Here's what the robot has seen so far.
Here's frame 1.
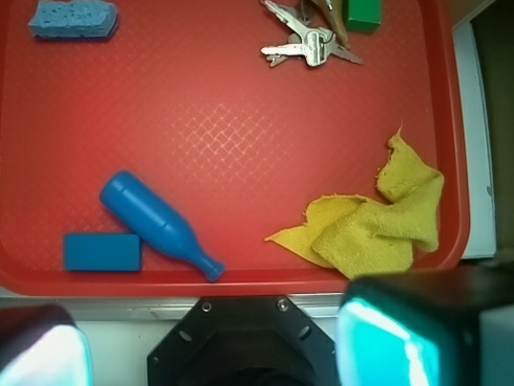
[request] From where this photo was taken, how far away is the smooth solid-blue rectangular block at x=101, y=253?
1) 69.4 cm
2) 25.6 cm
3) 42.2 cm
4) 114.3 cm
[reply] 2) 25.6 cm
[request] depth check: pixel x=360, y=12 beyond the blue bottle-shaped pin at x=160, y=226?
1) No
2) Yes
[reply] 2) Yes
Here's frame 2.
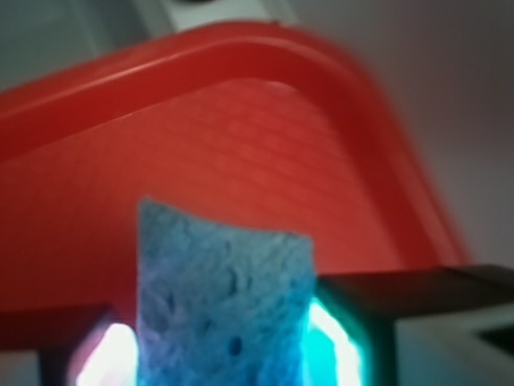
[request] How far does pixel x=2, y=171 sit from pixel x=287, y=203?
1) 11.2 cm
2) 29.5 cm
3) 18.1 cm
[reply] 1) 11.2 cm
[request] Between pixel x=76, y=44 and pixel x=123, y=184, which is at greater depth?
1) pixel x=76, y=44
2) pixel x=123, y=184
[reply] 1) pixel x=76, y=44
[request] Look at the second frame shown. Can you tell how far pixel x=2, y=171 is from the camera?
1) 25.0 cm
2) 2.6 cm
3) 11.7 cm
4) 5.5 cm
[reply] 3) 11.7 cm
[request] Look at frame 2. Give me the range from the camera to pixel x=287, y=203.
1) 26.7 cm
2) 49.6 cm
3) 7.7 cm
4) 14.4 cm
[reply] 4) 14.4 cm
